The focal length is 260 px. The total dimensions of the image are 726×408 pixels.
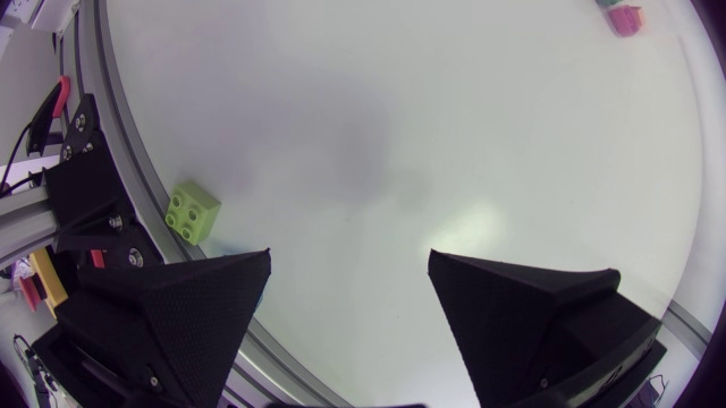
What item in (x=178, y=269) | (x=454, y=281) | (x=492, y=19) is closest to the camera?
(x=178, y=269)

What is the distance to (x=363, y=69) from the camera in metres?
0.146

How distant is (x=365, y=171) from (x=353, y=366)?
0.555 ft

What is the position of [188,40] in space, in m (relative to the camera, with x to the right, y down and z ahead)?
(-0.125, -0.115, 0.142)

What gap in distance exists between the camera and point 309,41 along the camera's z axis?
14.3 cm

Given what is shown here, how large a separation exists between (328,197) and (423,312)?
11.3 cm

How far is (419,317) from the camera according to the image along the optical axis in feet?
0.580

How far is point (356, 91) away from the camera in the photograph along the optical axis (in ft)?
0.487

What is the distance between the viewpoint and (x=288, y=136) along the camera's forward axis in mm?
155

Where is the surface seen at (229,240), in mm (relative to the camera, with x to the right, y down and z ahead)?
(-89, 36, 169)

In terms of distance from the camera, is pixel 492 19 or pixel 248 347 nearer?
pixel 492 19

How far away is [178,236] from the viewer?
6.11 inches

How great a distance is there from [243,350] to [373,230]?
130 mm

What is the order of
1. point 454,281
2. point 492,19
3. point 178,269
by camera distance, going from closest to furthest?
1. point 178,269
2. point 454,281
3. point 492,19

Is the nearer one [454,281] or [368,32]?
[454,281]

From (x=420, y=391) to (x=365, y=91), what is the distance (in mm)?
274

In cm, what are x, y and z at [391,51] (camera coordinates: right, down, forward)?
(2.4, -8.7, 14.3)

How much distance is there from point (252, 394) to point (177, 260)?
132mm

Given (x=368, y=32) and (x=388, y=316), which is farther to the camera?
(x=388, y=316)

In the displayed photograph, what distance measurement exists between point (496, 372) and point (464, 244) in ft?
0.393

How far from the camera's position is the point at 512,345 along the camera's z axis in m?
0.047

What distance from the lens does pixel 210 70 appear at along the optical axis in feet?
0.483

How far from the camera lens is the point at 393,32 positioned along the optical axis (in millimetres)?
140
